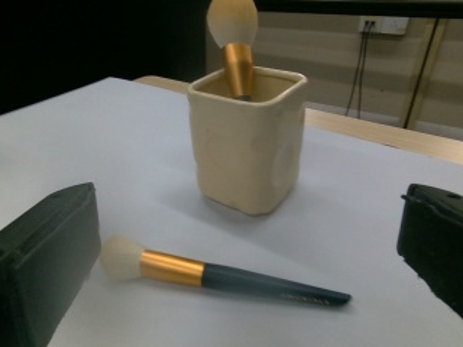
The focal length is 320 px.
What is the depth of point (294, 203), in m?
0.29
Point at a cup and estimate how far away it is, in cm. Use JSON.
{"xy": [246, 133], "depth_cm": 23.0}
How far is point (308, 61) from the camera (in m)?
1.44
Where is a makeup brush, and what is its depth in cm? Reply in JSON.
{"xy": [129, 262], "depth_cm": 22.2}
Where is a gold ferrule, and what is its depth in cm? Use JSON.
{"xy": [162, 266], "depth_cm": 22.3}
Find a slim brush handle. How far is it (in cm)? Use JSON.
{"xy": [224, 278], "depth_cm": 21.5}
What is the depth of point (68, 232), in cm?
6.8
